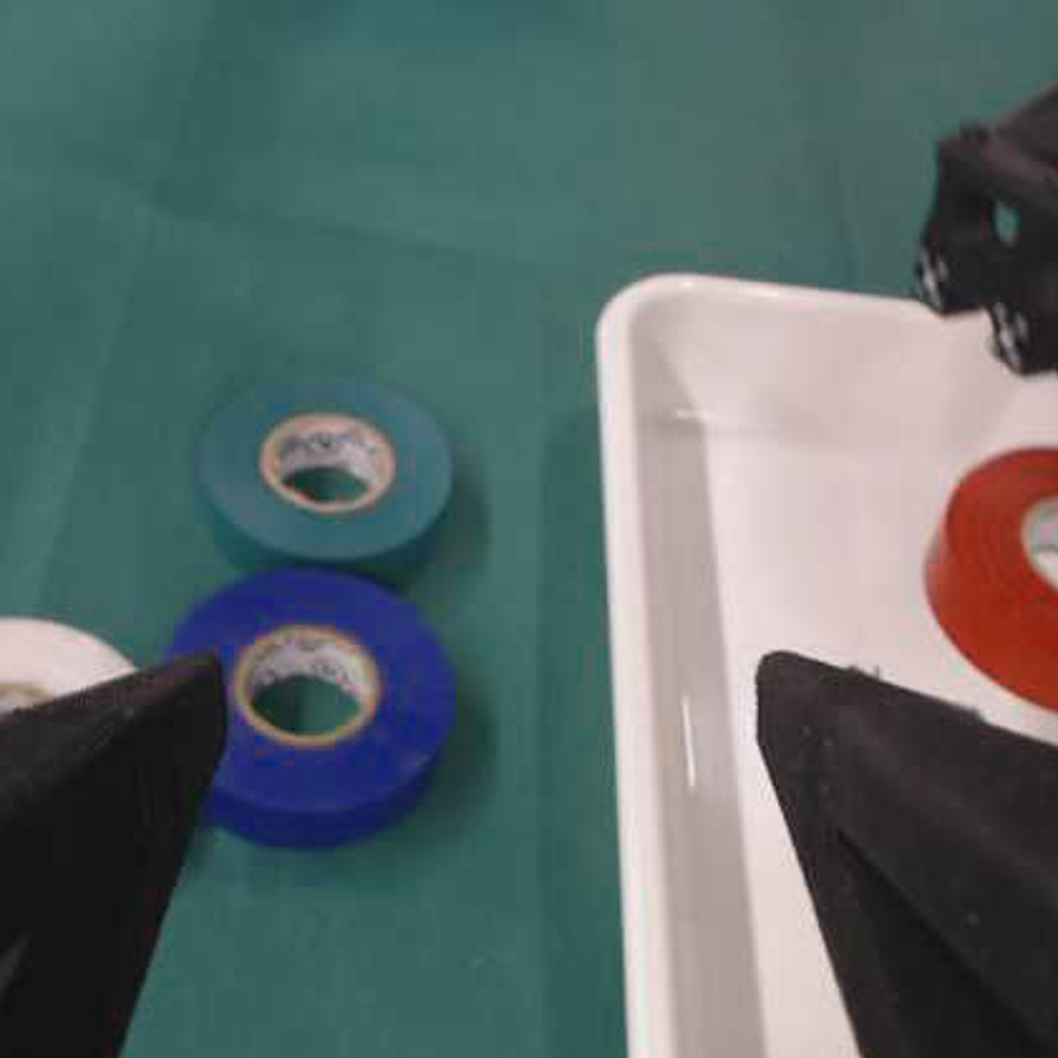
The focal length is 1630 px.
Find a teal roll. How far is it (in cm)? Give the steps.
Pixel: (293, 442)
Endpoints: (200, 464), (449, 487)
Apparent span = √((449 - 200)² + (487 - 464)²) = 250 px
Physical span ≈ 6.8 cm
Distance from the camera = focal length × physical span / apparent span = 1630 × 6.8 / 250 = 44.3 cm
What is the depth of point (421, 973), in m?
0.377
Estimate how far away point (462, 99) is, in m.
0.599
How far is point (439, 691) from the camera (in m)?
0.407
